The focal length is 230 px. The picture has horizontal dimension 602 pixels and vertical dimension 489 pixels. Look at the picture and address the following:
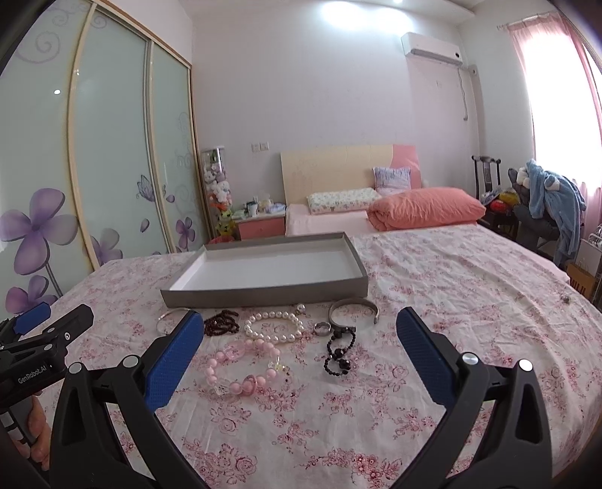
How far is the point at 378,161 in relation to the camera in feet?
7.240

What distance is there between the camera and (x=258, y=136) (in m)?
2.176

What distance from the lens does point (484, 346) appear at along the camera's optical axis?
0.175m

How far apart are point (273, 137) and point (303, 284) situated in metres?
2.218

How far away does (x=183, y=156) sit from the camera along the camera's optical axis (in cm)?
189.6

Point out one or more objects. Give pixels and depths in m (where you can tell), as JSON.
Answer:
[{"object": "chunky pink bracelet", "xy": [241, 367]}, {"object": "orange duvet", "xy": [425, 209], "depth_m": 1.158}, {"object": "empty grey tray", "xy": [263, 297], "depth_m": 0.312}, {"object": "ring", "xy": [323, 328]}]

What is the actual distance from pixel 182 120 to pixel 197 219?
1.021 meters

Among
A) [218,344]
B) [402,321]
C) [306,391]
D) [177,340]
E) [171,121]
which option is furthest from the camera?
[171,121]

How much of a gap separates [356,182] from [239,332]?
2.227 metres

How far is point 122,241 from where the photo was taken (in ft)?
3.544

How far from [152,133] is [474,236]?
1.918 m

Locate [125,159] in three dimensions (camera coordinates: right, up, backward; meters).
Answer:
(-1.114, 0.538, -1.095)

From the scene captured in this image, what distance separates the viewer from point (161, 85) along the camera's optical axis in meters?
1.345

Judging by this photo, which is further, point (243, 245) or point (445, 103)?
point (445, 103)

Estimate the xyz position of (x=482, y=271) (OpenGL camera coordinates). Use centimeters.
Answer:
(31.7, -4.7, -31.1)

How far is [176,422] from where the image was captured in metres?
0.138

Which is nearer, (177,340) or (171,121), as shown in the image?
(177,340)

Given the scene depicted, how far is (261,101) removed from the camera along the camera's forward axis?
2.046 metres
